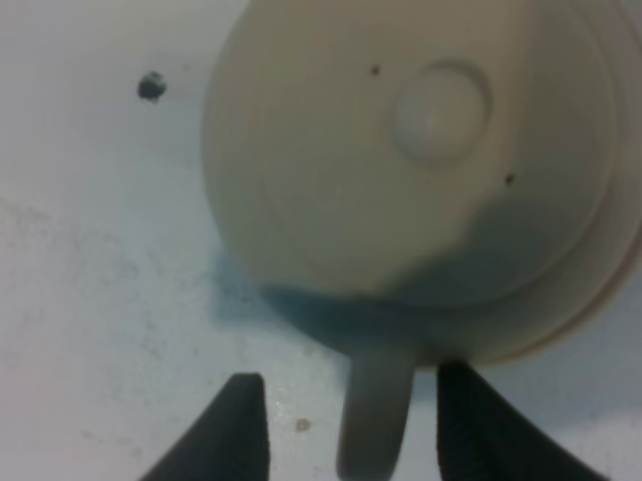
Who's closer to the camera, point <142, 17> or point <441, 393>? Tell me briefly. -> Point <441, 393>.
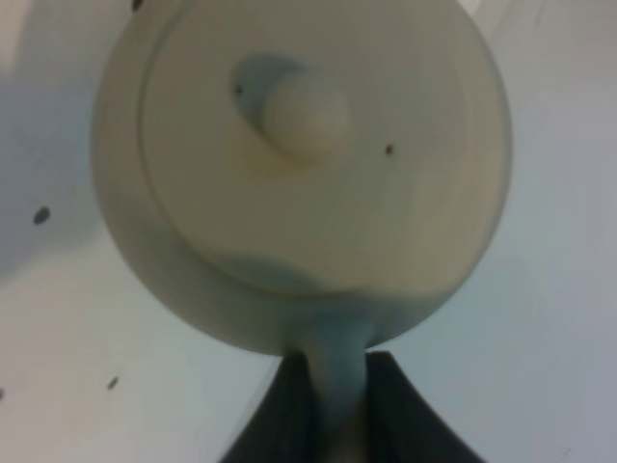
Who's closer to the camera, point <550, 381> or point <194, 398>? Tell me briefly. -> Point <194, 398>.
